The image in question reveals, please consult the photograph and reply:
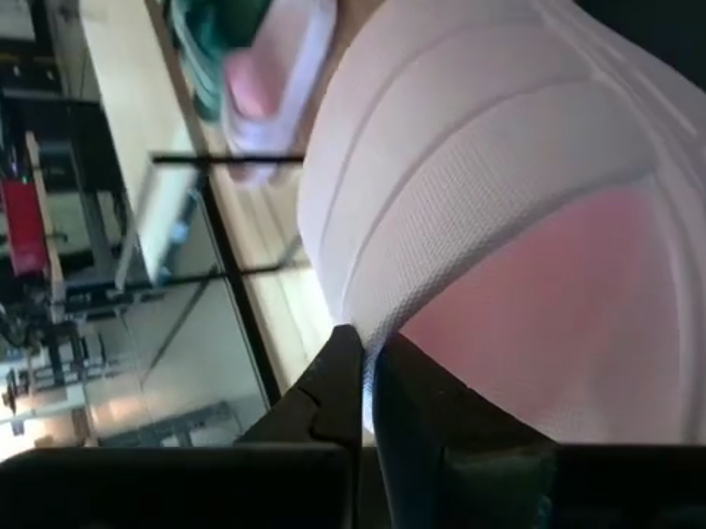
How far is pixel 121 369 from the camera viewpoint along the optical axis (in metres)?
4.25

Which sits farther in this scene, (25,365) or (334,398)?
(25,365)

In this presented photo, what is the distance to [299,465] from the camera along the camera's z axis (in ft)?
0.11

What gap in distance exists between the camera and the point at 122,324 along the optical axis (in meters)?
4.29

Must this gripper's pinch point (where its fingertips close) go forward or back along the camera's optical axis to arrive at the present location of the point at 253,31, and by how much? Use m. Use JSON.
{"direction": "forward", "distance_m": 0.388}

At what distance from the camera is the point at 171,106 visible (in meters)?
0.37

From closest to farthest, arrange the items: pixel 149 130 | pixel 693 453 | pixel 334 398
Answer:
pixel 693 453 < pixel 334 398 < pixel 149 130

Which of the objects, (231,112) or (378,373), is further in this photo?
(231,112)

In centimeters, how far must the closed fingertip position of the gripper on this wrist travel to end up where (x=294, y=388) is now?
3.9

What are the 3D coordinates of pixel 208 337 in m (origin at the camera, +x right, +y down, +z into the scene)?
(-0.887, 0.445, 2.863)

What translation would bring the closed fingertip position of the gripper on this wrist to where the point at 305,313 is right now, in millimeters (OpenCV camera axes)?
(-58, 34, 415)

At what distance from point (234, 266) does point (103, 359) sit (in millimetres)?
4326

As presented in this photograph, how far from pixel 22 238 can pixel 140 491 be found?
3.65m

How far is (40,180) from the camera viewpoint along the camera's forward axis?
3219 mm

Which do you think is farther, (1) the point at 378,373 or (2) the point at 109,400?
(2) the point at 109,400

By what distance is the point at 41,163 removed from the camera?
3.43m

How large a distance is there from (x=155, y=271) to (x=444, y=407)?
429 mm

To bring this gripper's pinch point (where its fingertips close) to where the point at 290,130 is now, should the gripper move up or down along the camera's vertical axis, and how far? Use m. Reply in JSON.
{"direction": "up", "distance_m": 0.151}

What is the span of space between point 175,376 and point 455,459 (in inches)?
143.96

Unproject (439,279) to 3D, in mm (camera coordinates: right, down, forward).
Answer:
(18, 3, 101)

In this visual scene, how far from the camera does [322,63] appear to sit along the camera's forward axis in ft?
1.42

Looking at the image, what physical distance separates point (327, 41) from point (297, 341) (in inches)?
12.35

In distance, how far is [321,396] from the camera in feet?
0.23

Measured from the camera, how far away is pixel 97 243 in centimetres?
333.7

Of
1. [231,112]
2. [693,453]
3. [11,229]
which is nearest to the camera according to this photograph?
[693,453]

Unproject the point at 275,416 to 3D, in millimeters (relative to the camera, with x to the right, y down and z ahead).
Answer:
(-11, 21, 64)

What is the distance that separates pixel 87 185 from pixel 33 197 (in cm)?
35.0
